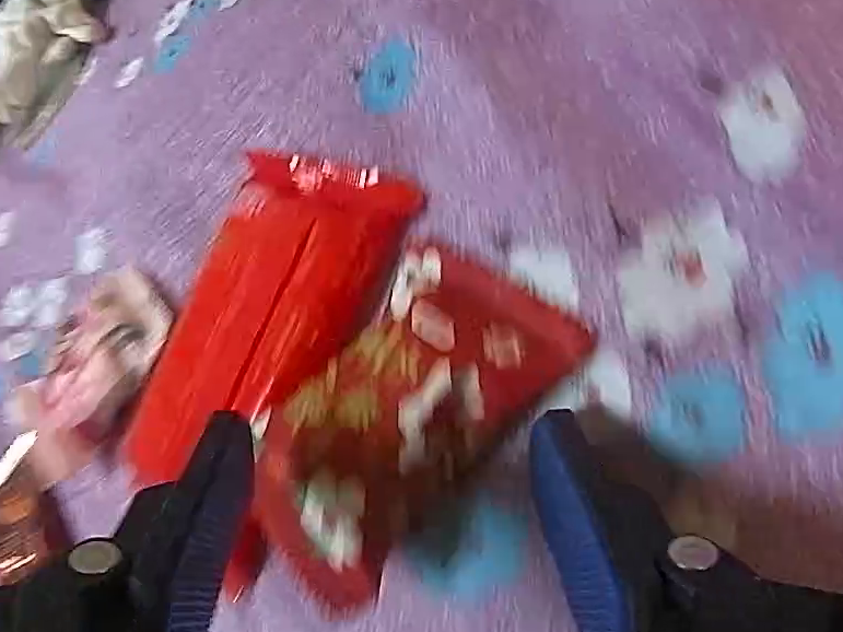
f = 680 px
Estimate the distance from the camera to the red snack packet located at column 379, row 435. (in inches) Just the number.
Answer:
4.9
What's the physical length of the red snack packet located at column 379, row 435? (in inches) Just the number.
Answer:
2.9
